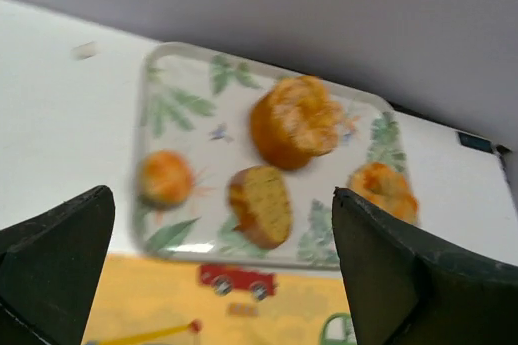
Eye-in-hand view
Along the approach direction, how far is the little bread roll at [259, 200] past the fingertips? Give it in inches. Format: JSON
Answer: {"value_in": 7.4}
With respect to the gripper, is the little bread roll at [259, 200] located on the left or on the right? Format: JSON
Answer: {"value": "right"}
